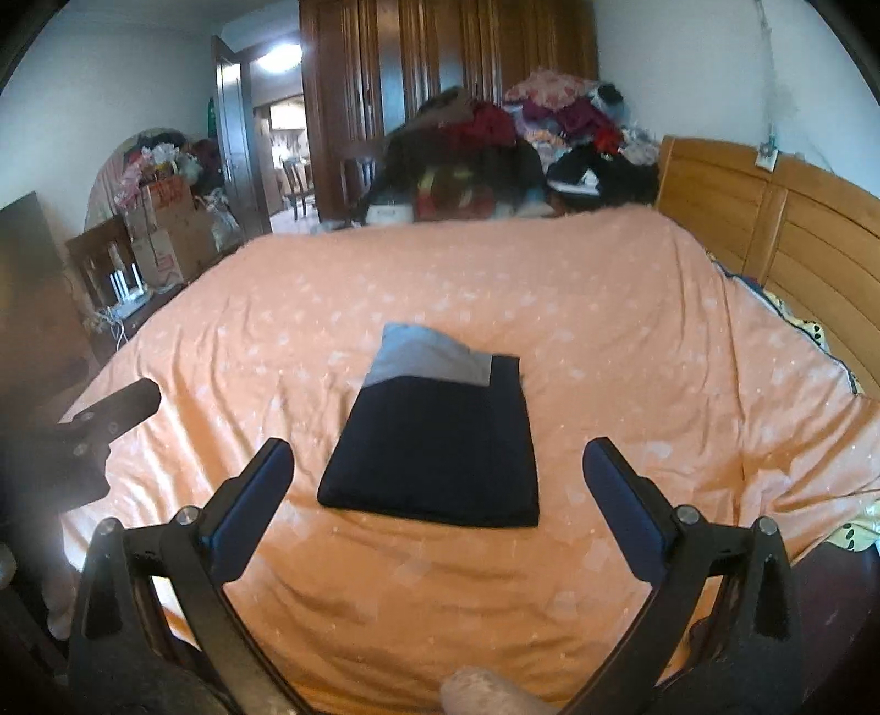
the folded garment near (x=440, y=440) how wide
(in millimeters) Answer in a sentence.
Measured across, the folded garment near (x=440, y=440) comes to 257 millimeters.
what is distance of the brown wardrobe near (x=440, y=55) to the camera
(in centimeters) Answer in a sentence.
The brown wardrobe near (x=440, y=55) is at a depth of 156.0 centimeters.
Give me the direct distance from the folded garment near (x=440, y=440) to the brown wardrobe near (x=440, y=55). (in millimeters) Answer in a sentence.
A string stretched from the folded garment near (x=440, y=440) to the brown wardrobe near (x=440, y=55) would measure 2274 millimeters.
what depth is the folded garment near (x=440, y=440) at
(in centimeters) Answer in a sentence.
The distance from the camera to the folded garment near (x=440, y=440) is 42.7 centimeters.
